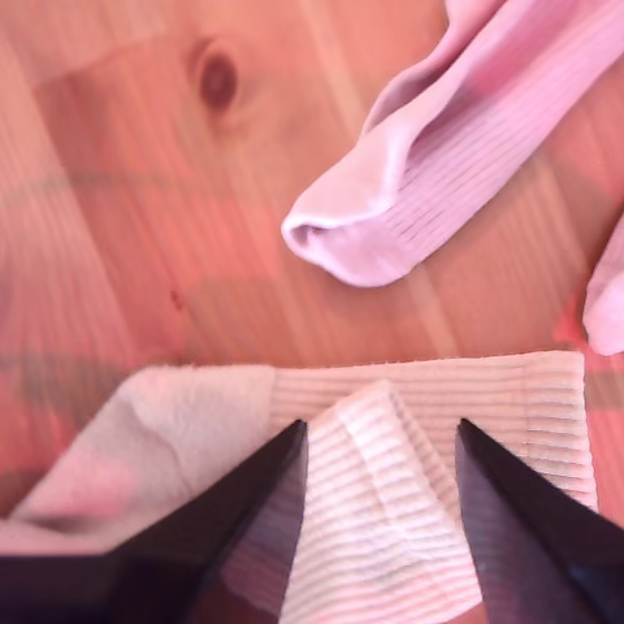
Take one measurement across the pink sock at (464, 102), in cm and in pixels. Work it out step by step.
Actual size ≈ 4.0 cm
Edges: (423, 61), (524, 161)
Size in the image = √((524 − 423)² + (161 − 61)²) = 142 px
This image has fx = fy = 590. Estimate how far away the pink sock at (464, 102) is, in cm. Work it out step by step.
Distance = focal length × actual size ÷ size in the image = 590 × 4.0 ÷ 142 = 16.6 cm
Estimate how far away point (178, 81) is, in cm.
18.1
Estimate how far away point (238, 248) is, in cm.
18.3
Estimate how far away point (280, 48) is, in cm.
18.0
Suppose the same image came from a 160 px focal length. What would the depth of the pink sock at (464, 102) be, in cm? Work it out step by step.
Distance = focal length × actual size ÷ size in the image = 160 × 4.0 ÷ 142 = 4.5 cm
